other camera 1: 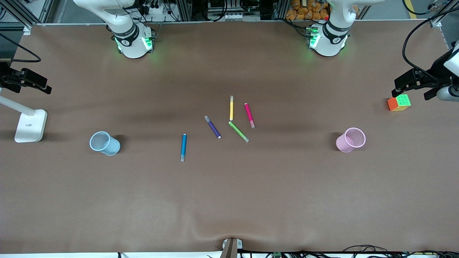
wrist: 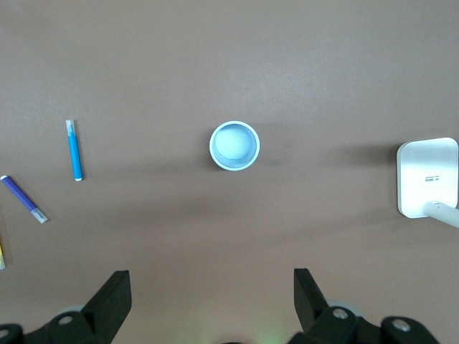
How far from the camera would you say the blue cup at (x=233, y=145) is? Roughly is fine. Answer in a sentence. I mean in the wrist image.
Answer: It's about 588 mm away.
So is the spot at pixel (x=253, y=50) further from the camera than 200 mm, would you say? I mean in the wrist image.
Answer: Yes
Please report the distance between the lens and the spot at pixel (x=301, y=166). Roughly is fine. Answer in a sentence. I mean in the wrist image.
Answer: The camera is 600 mm from the spot at pixel (x=301, y=166).
